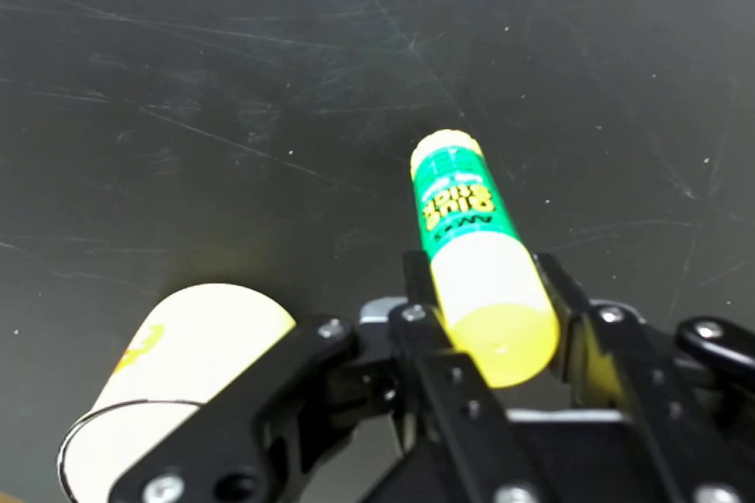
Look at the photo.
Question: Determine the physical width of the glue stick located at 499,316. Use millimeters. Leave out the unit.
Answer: 28

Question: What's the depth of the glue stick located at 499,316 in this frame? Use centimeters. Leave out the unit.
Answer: 14

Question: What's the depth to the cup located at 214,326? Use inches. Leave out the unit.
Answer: 10

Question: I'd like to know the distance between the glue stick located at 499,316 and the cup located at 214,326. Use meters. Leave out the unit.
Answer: 0.15

